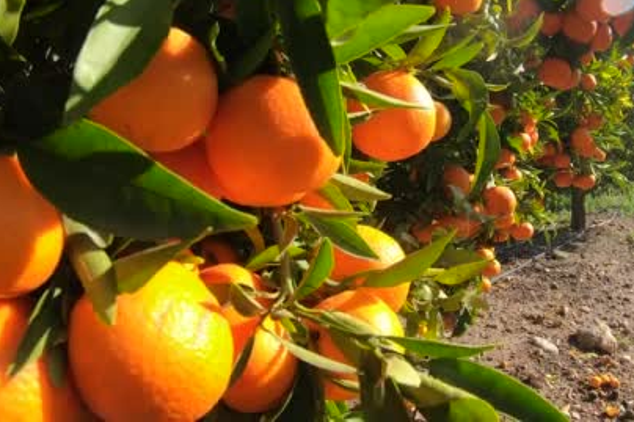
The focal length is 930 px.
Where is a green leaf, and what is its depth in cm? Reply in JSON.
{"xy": [120, 187], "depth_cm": 38.9}
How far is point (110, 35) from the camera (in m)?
0.379
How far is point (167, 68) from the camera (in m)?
0.425
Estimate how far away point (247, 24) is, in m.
0.468
